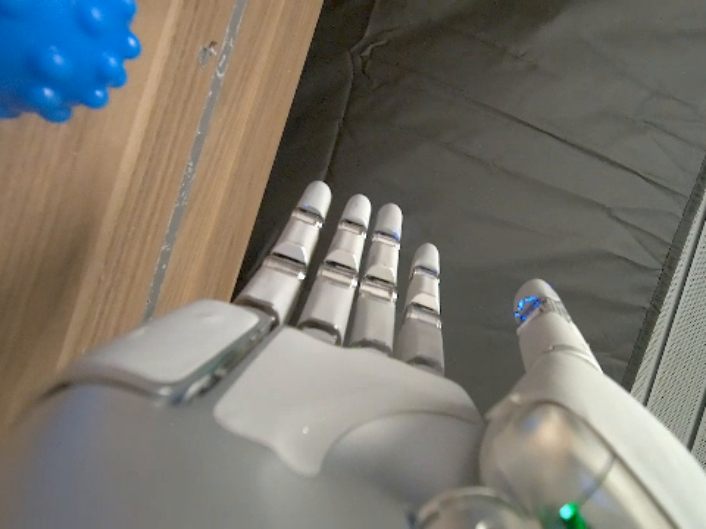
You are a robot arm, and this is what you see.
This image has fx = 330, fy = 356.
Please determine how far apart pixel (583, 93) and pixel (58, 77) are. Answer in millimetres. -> 755mm or so.
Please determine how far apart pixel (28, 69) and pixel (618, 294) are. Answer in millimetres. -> 847mm or so.
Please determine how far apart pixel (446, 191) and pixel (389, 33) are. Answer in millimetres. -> 274mm or so.
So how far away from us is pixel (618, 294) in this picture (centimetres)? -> That's 62.6cm.
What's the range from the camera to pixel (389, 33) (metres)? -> It's about 0.583m away.
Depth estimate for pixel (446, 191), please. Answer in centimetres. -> Its depth is about 58.3cm.
